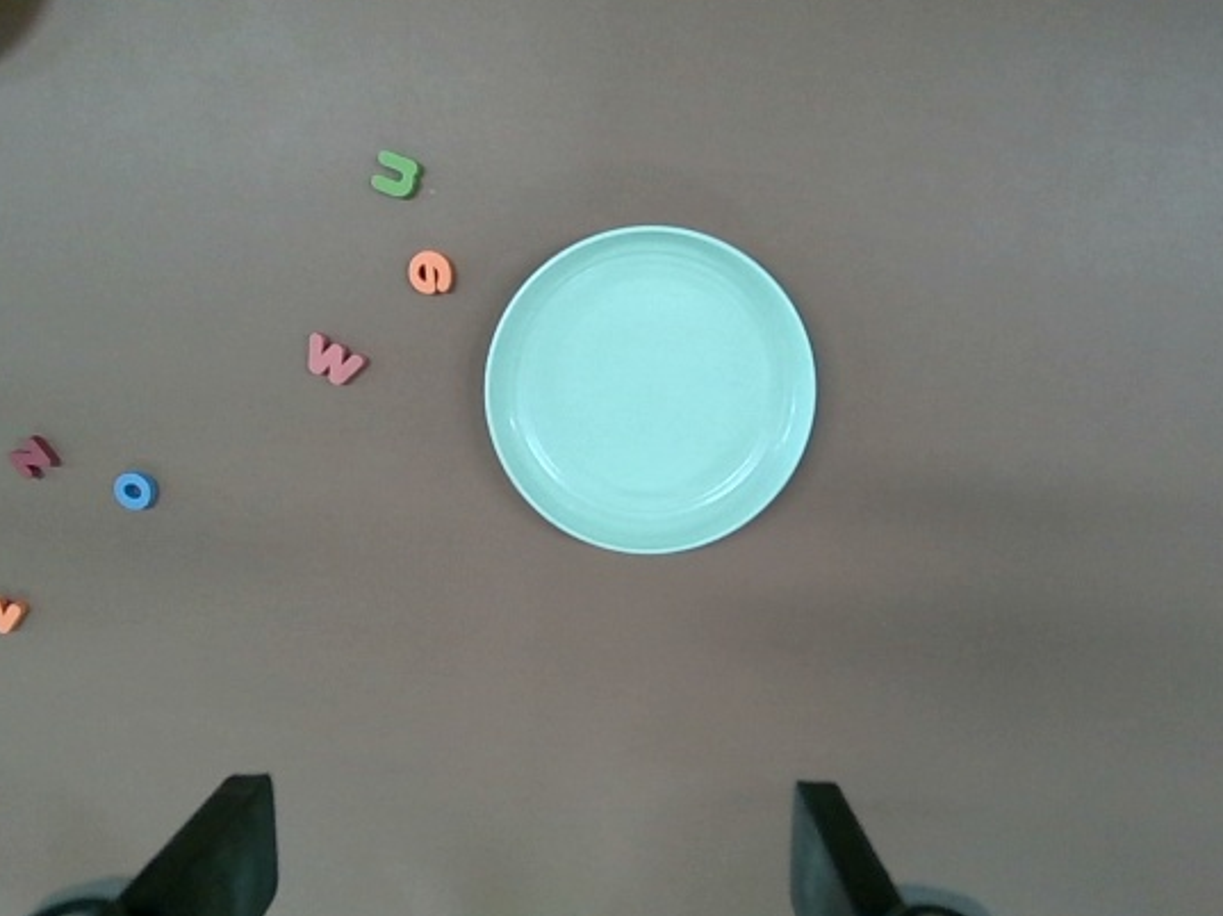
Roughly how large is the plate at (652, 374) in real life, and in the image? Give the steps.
Physical size ≈ 19.7 cm
Edges: (486, 389), (814, 389)
Size in pixels = 814 - 486 = 328 px
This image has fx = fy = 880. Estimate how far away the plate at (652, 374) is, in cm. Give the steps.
Distance = focal length * physical size / size in pixels = 880 * 19.7 / 328 = 52.9 cm
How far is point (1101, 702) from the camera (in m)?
0.591
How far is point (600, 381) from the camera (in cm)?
54.9
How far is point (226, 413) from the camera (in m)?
0.570
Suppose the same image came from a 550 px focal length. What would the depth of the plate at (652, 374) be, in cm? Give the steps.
Distance = focal length * physical size / size in pixels = 550 * 19.7 / 328 = 33.0 cm
